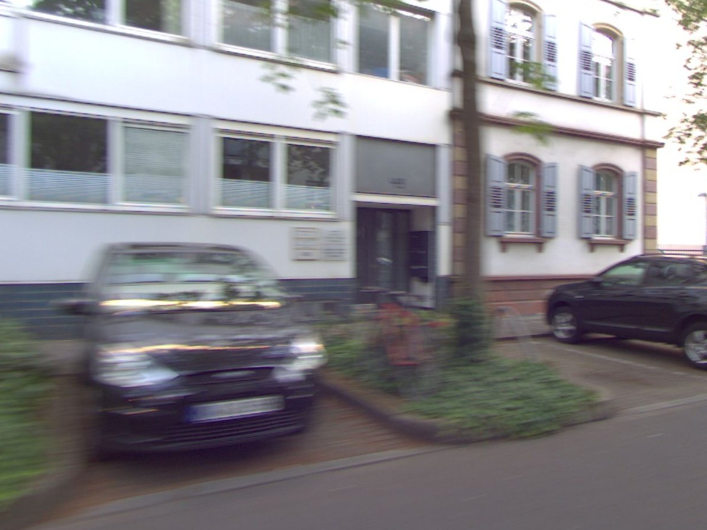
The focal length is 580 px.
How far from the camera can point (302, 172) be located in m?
13.4

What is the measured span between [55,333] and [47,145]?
5933 millimetres

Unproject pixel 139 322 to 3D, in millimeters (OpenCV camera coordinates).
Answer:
(-1627, 421, 4582)

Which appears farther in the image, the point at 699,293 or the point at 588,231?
the point at 588,231

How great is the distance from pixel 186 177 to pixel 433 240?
17.5 feet

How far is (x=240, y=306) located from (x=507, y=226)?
9.86m

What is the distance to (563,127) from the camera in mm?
14049

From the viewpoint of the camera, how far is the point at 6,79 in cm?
912

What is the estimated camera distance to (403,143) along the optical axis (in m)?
12.3

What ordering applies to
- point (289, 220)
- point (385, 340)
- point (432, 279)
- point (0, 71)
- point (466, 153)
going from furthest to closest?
point (432, 279), point (289, 220), point (0, 71), point (385, 340), point (466, 153)

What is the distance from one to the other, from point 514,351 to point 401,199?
4604mm

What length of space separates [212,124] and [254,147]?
167 inches

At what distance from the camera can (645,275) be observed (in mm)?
8829

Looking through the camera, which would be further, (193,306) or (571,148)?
(571,148)

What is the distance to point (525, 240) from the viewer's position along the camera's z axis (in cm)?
1380

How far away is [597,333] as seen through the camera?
1071 cm

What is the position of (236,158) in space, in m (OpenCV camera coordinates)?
(-3.14, -2.77, 15.81)

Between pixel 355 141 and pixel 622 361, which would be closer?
pixel 622 361

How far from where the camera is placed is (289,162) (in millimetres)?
14086

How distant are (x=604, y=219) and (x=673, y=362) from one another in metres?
8.38

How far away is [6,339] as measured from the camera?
18.5 ft

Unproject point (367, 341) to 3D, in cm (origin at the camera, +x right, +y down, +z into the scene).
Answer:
(17, 84, 657)

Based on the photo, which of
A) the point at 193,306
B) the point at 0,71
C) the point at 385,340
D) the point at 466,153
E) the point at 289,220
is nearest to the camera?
the point at 193,306
